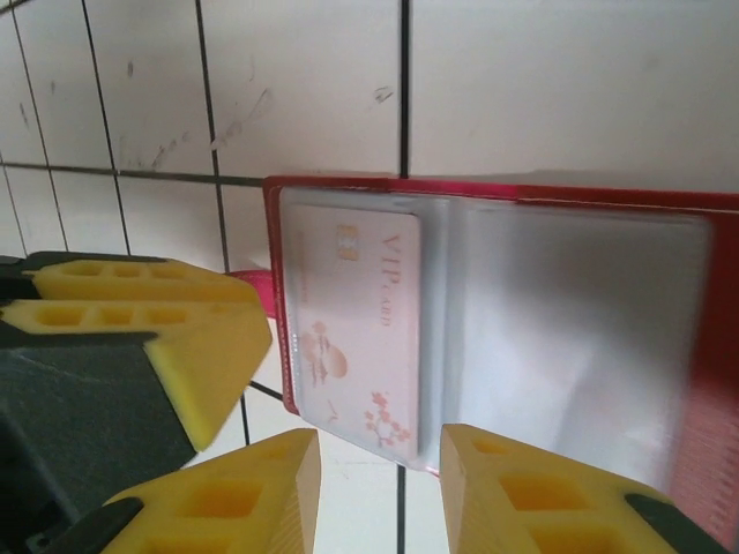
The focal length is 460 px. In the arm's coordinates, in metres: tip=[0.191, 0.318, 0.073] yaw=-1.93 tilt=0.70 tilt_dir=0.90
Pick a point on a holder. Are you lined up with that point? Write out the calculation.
Holder: at (519, 188)
Going straight down, the gripper lands at: (494, 358)
Offset right in the image: about 0.003 m
Offset up in the image: about 0.049 m
Image right, in the arm's axes = (cos(yaw), sin(yaw)) = (cos(-1.93), sin(-1.93)) = (-0.352, -0.936)
Image up, in the arm's axes = (-sin(yaw), cos(yaw)) = (0.936, -0.352)
Move = offset right * image right + offset up * image up = 0.003 * (-0.352, -0.936) + 0.049 * (0.936, -0.352) = (0.045, -0.020) m
New position = tip + move = (0.191, 0.318) + (0.045, -0.020) = (0.236, 0.298) m
Distance to move = sqrt(0.045^2 + (-0.020)^2) = 0.049 m
Lined up (within 0.02 m)? 0.049 >= 0.02, so no
